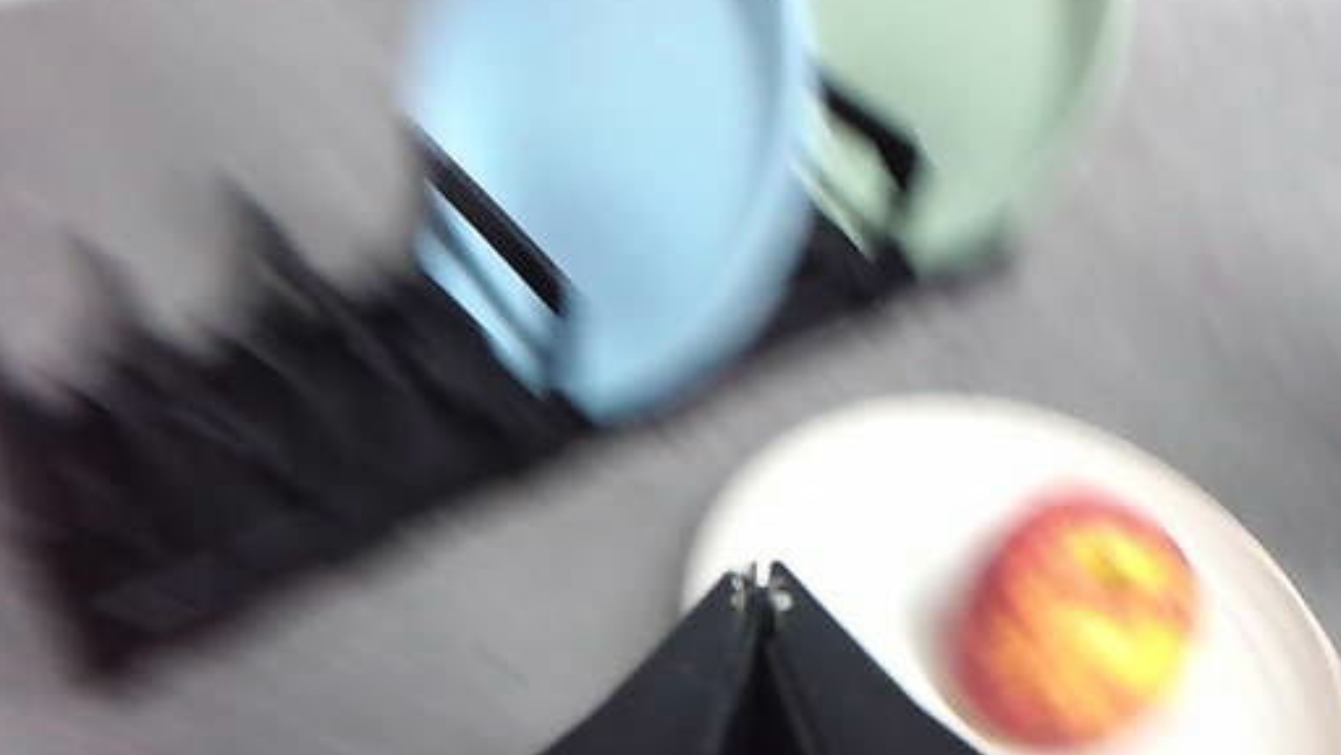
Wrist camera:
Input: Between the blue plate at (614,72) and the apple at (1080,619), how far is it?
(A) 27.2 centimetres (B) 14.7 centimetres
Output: (A)
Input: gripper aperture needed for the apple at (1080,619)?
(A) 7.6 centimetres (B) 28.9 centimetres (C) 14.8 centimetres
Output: (A)
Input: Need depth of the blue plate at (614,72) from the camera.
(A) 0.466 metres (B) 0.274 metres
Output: (A)
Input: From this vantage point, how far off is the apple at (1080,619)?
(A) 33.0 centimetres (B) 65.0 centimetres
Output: (A)
